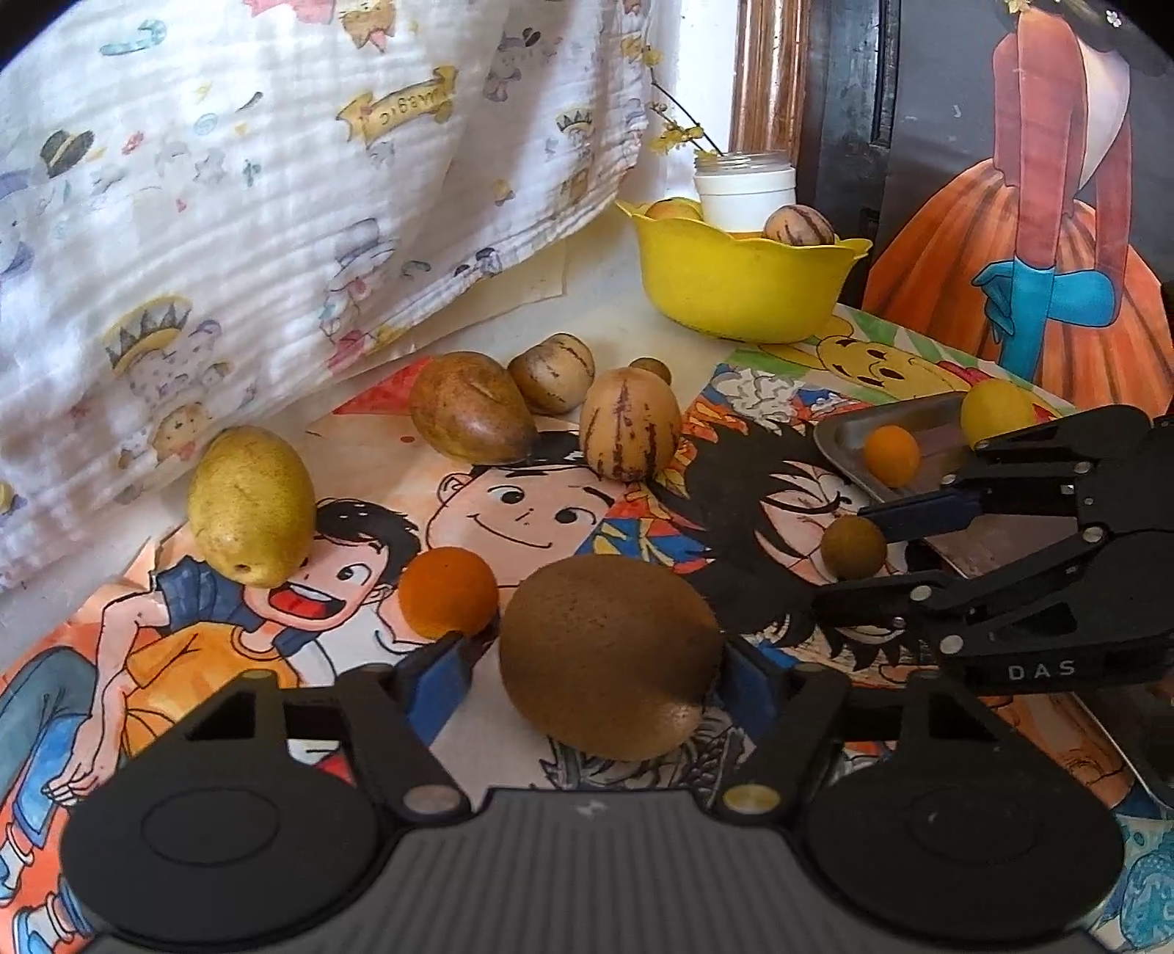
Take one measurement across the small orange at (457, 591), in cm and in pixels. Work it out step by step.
Actual size ~ 3.3 cm
Endpoints: (399, 597), (497, 587)
Size in pixels = sqrt((497 - 399)**2 + (597 - 587)**2) = 99 px
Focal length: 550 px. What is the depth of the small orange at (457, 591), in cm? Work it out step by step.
Depth = focal length * actual size / size in pixels = 550 * 3.3 / 99 = 18.3 cm
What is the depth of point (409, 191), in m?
0.21
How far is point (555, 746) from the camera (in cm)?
14.6
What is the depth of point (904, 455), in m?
0.26
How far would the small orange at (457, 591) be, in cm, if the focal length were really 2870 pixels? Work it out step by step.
Depth = focal length * actual size / size in pixels = 2870 * 3.3 / 99 = 95.7 cm
